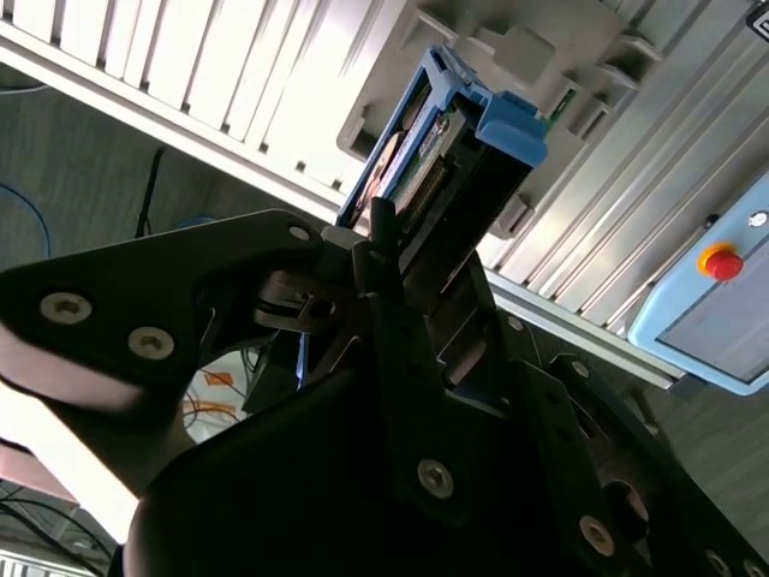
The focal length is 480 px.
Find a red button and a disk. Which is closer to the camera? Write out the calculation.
Red button: pixel (721, 260), depth ~ 45.0 cm
Disk: pixel (447, 158), depth ~ 13.4 cm
Comparison: 13.4 < 45.0
Closer to the camera: disk
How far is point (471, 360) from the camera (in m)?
0.122
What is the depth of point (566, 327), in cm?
56.8
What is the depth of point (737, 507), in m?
2.118
